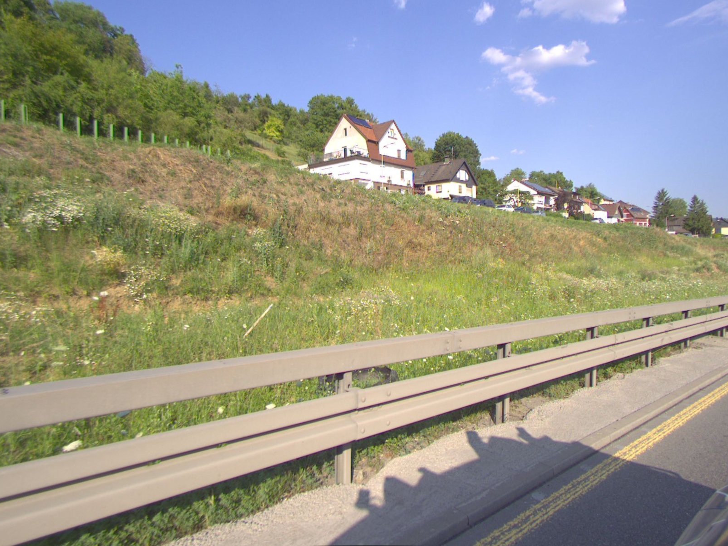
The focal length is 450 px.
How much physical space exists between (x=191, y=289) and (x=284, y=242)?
507 centimetres

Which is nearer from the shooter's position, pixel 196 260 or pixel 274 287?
pixel 196 260

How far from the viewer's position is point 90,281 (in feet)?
29.9

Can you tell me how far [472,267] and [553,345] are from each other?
13.3 meters

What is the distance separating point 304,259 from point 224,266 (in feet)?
10.8

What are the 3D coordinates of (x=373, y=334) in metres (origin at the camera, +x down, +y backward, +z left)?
(0.95, -7.30, -0.16)

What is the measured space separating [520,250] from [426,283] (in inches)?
575

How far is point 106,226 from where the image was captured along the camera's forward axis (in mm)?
10503

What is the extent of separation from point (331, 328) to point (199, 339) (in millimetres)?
3048

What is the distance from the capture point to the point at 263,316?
8.01 m

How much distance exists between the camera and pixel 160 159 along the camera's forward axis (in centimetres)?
1588

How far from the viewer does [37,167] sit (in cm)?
1189

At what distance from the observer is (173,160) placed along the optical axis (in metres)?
16.0

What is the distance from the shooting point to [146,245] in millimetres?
11292

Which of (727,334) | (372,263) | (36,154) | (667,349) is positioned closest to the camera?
(667,349)

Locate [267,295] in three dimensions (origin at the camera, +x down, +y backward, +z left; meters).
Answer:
(0.57, -11.86, 2.53)

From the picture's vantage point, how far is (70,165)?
1334cm

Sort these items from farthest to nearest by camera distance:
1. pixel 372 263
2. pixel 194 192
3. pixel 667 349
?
pixel 372 263 → pixel 194 192 → pixel 667 349

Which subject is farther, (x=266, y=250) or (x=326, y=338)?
(x=266, y=250)

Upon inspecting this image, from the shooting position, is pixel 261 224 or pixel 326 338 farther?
pixel 261 224

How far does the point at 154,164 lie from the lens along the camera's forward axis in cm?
1546

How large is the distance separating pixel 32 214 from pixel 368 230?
1216 centimetres

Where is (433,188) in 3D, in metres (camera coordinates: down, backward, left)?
(-13.69, -75.34, -11.64)
